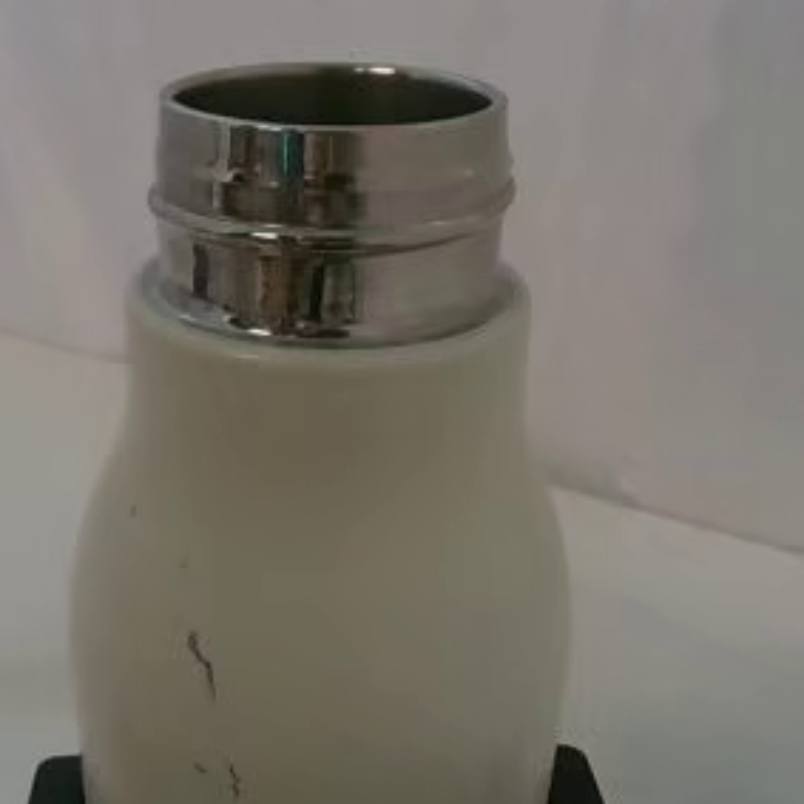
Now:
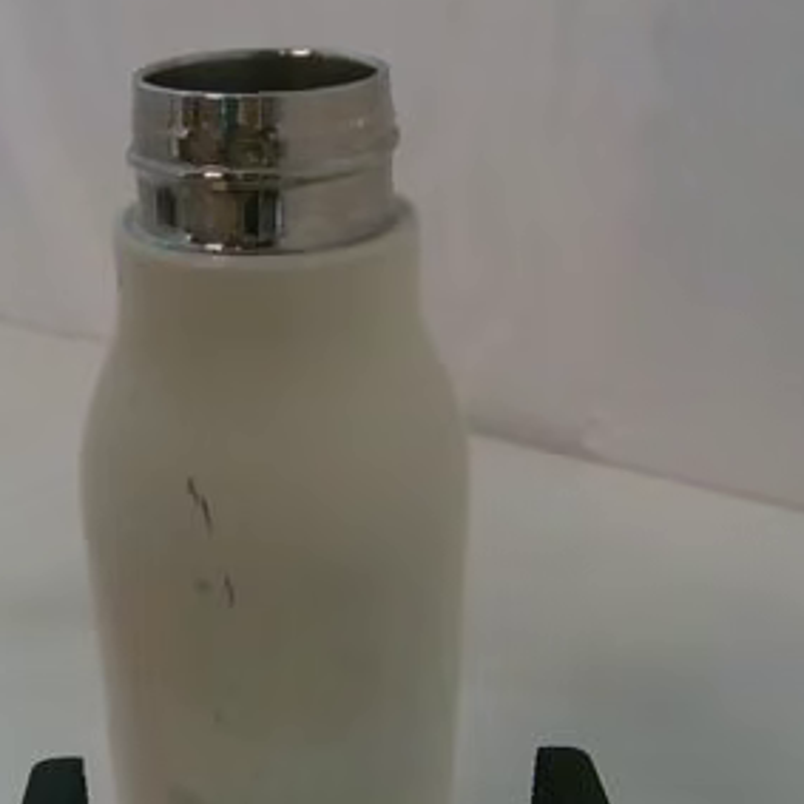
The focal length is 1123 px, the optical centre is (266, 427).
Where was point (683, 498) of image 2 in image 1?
[729, 554]
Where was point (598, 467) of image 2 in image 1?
[633, 515]
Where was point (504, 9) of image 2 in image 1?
[550, 6]
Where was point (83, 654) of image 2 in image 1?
[60, 733]
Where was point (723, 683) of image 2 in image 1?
[788, 786]
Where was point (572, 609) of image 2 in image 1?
[613, 689]
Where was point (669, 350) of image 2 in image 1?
[721, 393]
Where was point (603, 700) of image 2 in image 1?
out of view
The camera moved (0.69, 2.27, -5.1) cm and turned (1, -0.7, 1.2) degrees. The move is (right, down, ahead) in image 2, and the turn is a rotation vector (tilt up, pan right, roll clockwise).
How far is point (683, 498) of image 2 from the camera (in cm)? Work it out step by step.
Match in image 1: (729, 554)
Lens distortion: small
Without the rotation = (729, 554) rotated by (-1, 0.7, -1.2) degrees = (749, 565)
Shift in y = 565 - 498 = 67 px
Pixels from centre = 565 - 427 = 138 px
Depth = (focal length * move down - pixels from centre * move ahead) / shift = (1123 * 2.27 - 138 * (-5.1)) / 67 = (2549.21 - (-703.8)) / 67 = 3253.01 / 67 = 48.6 cm
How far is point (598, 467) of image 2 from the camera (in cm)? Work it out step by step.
Match in image 1: (633, 515)
Lens distortion: small
Without the rotation = (633, 515) rotated by (-1, 0.7, -1.2) degrees = (651, 527)
Shift in y = 527 - 467 = 60 px
Pixels from centre = 527 - 427 = 100 px
Depth = (focal length * move down - pixels from centre * move ahead) / shift = (1123 * 2.27 - 100 * (-5.1)) / 60 = (2549.21 - (-510)) / 60 = 3059.21 / 60 = 51.0 cm
